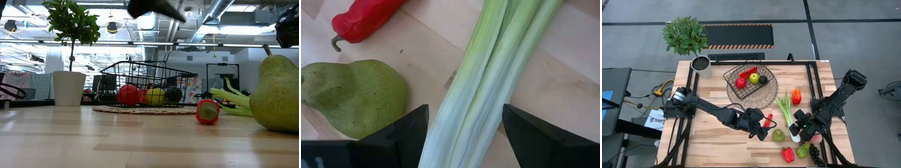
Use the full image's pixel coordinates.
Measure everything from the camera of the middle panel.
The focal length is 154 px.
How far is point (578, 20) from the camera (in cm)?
13.1
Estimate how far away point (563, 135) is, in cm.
6.3
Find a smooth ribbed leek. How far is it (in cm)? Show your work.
Pixel: (488, 84)
Edge pixels: (458, 67), (511, 94)
Size in pixels = √((511 − 458)² + (94 − 67)²) = 59 px
Actual size ≈ 5.0 cm
Depth = focal length × actual size / size in pixels = 154 × 5.0 / 59 = 13.1 cm
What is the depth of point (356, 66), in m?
0.14
